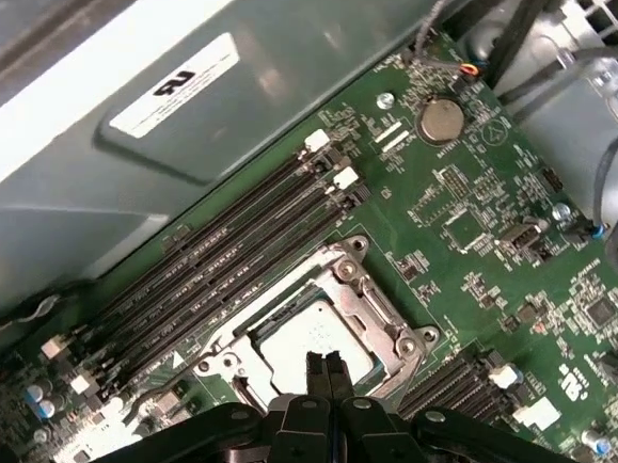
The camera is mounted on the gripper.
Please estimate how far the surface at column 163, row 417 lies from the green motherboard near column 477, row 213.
183 mm

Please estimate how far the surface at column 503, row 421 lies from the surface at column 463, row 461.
120 mm

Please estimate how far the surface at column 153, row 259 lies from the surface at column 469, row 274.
154 mm

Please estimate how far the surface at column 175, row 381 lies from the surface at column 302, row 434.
133 mm

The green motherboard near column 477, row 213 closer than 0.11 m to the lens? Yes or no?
no

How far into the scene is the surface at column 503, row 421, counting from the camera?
203 mm

